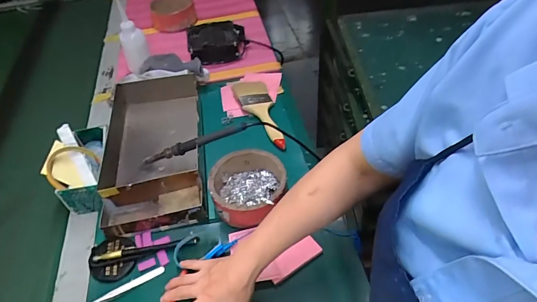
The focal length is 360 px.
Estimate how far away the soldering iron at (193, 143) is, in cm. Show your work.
Opposite edges: (143, 163), (246, 122)
Actual size across the line of sight ~ 19.0 cm
Size in pixels = sqrt((246 - 143)**2 + (163 - 122)**2) = 111 px
Distance from the camera = focal length * actual size / size in pixels = 360 * 19.0 / 111 = 61.6 cm
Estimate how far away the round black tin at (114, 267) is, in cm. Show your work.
Opposite edges: (88, 260), (135, 260)
Actual size across the line of sight ~ 7.1 cm
Size in pixels = 135 - 88 = 47 px
Distance from the camera = focal length * actual size / size in pixels = 360 * 7.1 / 47 = 54.4 cm
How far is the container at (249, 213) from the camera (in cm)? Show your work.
Opposite edges: (247, 149), (247, 228)
Actual size across the line of sight ~ 12.9 cm
Size in pixels = 228 - 149 = 79 px
Distance from the camera = focal length * actual size / size in pixels = 360 * 12.9 / 79 = 58.8 cm
